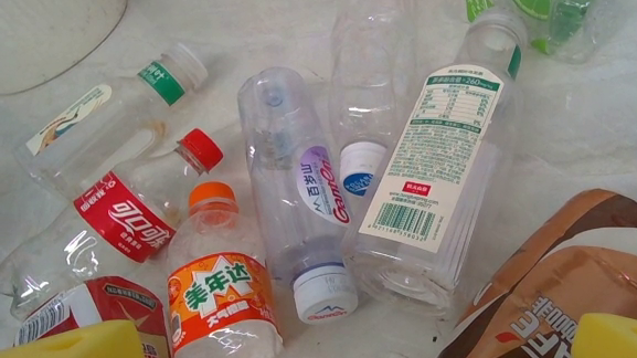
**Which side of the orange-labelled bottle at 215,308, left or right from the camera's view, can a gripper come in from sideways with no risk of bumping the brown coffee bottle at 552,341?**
left

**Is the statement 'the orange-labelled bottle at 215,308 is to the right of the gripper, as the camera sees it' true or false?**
false

